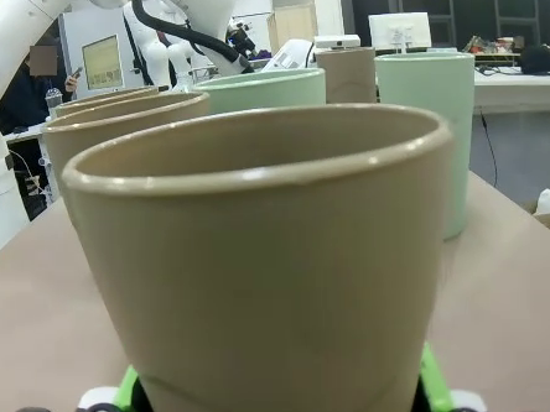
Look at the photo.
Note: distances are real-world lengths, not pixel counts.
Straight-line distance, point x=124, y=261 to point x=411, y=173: 4.5 cm.
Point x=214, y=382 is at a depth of 7.1 cm.
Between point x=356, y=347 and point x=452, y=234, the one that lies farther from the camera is point x=452, y=234.
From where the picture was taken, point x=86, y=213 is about 6.8 cm away.
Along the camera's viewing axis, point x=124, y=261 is 6.6 cm out.
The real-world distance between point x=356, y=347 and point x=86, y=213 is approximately 4.9 cm.
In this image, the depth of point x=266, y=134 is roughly 12.2 cm.
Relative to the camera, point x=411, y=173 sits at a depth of 6.2 cm.
